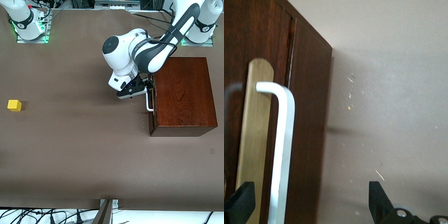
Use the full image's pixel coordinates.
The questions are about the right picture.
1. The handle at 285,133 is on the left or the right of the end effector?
It's left for the handle at 285,133.
